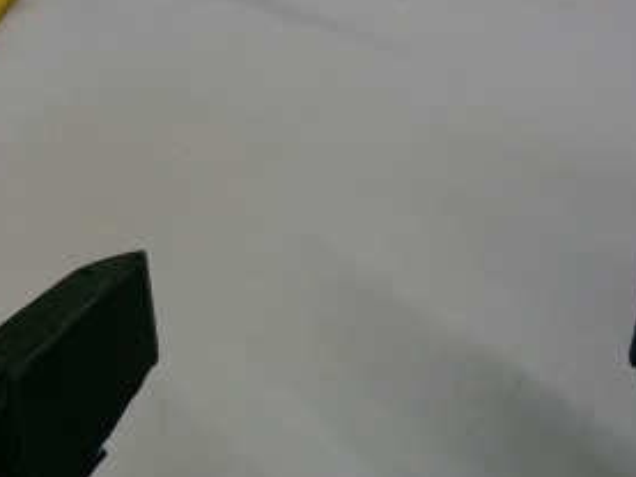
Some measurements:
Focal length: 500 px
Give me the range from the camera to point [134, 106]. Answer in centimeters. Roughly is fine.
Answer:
26
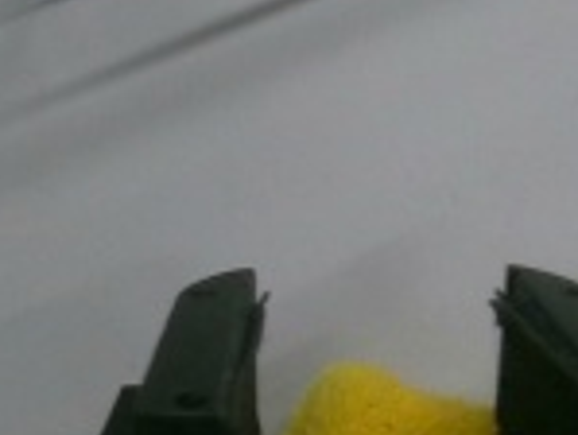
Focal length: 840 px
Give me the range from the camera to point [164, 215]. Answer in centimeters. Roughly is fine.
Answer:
14
